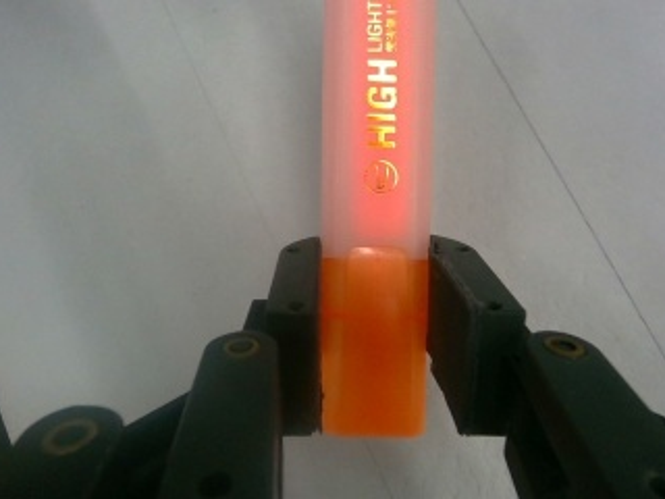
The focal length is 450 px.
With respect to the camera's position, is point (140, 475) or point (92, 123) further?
point (92, 123)

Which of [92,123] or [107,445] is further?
[92,123]

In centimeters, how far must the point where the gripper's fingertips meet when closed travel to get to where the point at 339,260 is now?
3.4

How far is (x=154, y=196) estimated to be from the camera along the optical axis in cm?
15.3

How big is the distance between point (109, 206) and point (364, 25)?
0.114m

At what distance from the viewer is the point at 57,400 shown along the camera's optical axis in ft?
0.489

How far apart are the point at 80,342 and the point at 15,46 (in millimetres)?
109

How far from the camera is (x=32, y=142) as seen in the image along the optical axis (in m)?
0.158

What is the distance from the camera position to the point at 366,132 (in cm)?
7.9

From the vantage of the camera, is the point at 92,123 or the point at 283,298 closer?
the point at 283,298

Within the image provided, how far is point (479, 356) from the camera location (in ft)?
0.227

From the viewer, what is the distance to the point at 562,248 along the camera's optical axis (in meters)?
0.139

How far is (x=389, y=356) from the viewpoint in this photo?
0.264 feet

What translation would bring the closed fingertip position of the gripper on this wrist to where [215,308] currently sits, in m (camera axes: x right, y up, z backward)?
(-0.047, -0.011, -0.035)

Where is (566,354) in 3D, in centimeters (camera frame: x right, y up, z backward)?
(3.4, -1.5, -6.6)

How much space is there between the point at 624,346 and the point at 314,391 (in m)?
0.109

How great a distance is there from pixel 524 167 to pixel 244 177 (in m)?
0.091

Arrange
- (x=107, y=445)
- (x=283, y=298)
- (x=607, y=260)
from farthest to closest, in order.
1. (x=607, y=260)
2. (x=283, y=298)
3. (x=107, y=445)

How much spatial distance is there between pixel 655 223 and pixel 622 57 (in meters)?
0.054

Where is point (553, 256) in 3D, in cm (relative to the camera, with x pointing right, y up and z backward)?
(6.8, -0.2, -13.9)

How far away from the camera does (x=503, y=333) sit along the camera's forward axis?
69 mm

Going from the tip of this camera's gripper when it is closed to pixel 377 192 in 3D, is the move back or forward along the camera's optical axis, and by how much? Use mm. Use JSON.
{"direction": "back", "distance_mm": 33}

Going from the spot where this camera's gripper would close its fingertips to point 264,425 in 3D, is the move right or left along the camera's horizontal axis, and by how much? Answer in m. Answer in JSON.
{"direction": "left", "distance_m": 0.017}

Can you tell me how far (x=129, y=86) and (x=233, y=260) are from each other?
0.073 m

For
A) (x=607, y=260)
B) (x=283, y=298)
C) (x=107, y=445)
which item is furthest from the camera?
(x=607, y=260)

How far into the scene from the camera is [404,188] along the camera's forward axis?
0.259ft

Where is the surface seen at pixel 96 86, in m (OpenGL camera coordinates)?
(-0.083, 0.058, -0.158)
